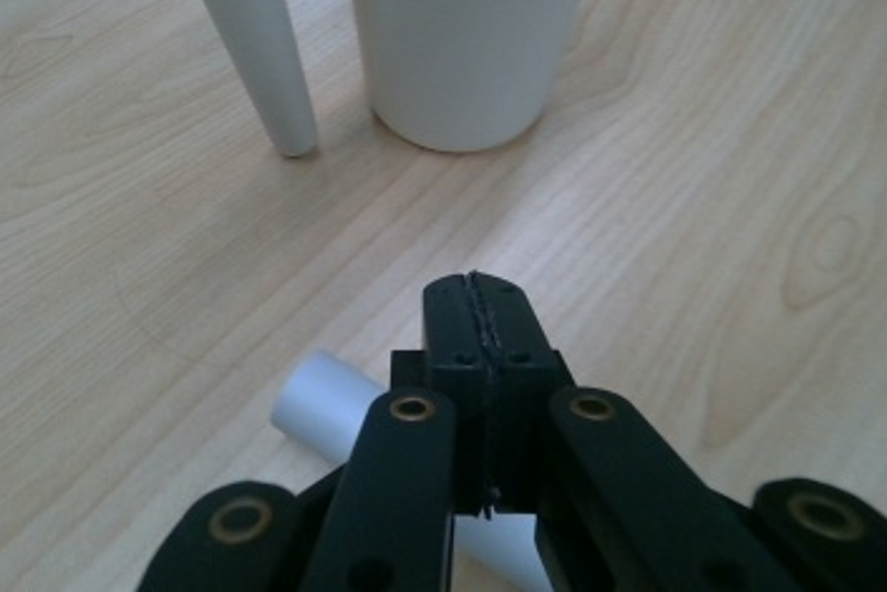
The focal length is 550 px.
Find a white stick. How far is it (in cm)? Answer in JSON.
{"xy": [270, 71], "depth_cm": 16.1}
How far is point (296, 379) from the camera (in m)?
0.154
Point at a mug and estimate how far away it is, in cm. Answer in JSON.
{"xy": [459, 44], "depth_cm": 15.3}
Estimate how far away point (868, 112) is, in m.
0.207
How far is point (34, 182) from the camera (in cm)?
20.0
